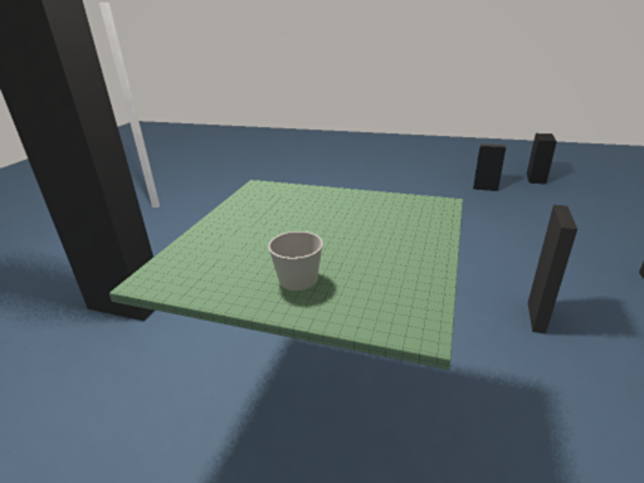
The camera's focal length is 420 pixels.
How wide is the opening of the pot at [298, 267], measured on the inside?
roughly 128 millimetres
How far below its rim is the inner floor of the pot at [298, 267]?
roughly 99 millimetres
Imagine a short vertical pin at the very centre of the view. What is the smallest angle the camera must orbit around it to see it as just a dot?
roughly 60 degrees
